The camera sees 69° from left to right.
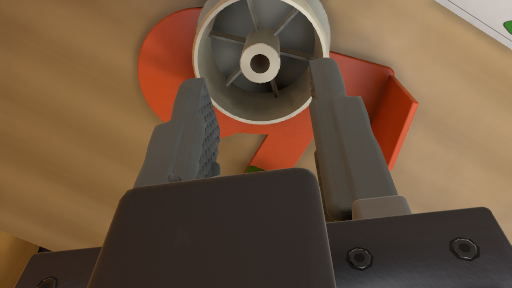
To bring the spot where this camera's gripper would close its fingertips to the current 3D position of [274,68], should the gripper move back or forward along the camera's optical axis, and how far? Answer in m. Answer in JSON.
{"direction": "forward", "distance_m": 0.047}

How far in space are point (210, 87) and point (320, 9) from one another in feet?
0.279

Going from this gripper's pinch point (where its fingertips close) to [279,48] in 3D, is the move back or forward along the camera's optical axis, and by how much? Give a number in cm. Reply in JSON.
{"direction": "forward", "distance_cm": 6.6}

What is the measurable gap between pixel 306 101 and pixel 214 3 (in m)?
0.087

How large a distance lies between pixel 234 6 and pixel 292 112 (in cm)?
7.9

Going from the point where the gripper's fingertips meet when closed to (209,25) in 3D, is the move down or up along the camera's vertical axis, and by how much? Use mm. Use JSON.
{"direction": "up", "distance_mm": 49}

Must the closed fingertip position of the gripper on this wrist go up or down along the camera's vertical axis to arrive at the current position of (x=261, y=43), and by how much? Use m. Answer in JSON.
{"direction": "up", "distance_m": 0.033}

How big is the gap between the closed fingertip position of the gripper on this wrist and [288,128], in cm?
12.1

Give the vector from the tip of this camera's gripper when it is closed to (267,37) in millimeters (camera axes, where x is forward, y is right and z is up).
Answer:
(56, 4, 41)

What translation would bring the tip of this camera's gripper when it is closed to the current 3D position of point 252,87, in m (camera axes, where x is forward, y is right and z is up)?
(0.102, -0.005, 0.019)

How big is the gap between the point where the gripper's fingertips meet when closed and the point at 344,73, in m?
0.117

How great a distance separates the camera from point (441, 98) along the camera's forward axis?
265mm

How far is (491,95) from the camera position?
262 millimetres

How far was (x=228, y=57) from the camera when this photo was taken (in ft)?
0.822

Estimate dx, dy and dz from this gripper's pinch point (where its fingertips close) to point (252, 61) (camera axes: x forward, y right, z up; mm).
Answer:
(59, -4, 28)

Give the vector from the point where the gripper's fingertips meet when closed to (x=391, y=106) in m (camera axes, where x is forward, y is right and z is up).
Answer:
(0.083, 0.084, 0.004)

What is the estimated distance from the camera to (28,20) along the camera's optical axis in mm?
254

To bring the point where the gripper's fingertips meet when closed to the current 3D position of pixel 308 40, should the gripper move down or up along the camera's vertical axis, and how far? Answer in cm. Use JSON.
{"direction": "up", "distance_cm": 4.7}

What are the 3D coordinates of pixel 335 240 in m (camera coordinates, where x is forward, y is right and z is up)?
(0.071, 0.015, -0.018)

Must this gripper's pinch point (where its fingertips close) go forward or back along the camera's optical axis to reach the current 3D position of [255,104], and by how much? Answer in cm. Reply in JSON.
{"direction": "forward", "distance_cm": 8.4}
